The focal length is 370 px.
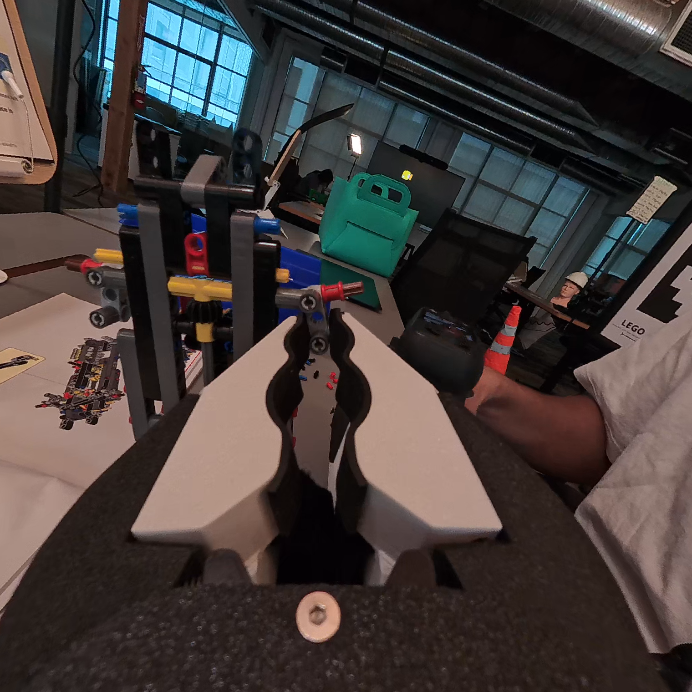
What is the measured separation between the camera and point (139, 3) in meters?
3.39

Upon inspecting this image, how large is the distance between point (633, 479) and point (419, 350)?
302 mm

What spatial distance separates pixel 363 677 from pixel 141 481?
5.2 centimetres

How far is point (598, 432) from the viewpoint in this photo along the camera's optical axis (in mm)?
446

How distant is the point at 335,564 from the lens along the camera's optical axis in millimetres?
254

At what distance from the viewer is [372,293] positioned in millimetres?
1076

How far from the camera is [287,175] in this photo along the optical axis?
4463 mm

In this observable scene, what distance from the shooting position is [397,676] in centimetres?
4.3

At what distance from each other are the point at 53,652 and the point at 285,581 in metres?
0.22

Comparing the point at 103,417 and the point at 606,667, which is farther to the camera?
the point at 103,417

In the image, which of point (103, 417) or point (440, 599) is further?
point (103, 417)

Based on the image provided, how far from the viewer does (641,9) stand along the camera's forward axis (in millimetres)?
2931

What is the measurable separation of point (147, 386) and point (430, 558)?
12.9cm

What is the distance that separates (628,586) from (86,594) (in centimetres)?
38.7

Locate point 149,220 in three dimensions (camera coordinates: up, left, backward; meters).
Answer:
(0.042, 0.066, -0.120)

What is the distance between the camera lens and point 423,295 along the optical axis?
4.755 ft

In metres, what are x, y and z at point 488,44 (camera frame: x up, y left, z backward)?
(3.523, -1.636, -4.569)

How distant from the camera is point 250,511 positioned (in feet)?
0.22

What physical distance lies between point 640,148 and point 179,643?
672.2 cm

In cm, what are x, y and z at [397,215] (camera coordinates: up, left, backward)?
(46.9, -17.7, -135.5)
